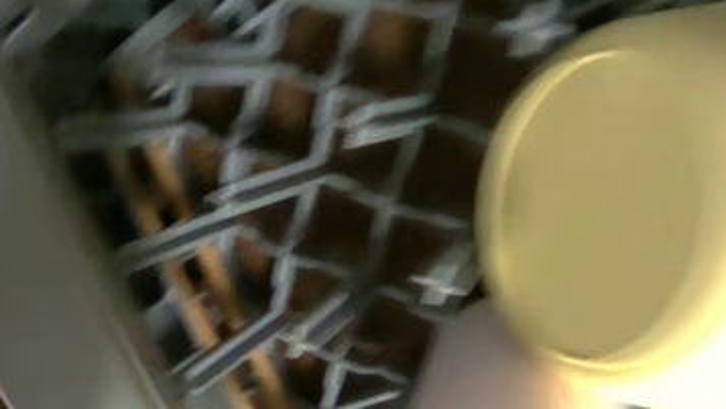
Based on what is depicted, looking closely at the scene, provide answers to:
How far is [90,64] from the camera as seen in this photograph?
1.029ft

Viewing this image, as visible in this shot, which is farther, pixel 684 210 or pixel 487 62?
pixel 487 62

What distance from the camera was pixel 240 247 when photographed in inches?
12.57

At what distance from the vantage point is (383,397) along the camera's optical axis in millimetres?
304

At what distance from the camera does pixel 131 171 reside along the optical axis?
323 mm

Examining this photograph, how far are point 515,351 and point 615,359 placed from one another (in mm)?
48

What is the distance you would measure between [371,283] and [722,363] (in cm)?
15.4

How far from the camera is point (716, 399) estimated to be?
0.17 m

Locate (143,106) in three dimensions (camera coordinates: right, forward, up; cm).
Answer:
(-10.8, 31.6, 4.8)

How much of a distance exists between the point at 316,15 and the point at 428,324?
143mm

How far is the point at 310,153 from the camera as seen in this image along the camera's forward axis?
29.7cm

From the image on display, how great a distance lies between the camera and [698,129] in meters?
0.16

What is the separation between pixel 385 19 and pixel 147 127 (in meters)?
0.12

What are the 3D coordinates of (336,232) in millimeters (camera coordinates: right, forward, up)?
(-13, 302, -13)

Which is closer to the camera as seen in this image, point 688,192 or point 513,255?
point 688,192

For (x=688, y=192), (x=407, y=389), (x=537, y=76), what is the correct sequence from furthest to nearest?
(x=407, y=389), (x=537, y=76), (x=688, y=192)

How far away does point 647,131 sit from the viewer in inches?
6.84

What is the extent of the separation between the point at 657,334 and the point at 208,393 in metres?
0.22

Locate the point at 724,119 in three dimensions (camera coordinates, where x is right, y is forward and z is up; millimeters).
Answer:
(76, 157, 18)

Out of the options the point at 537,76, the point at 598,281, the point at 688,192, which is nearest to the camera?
the point at 688,192

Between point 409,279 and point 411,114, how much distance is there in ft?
0.23

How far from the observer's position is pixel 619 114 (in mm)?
182

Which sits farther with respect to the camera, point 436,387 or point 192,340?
point 192,340
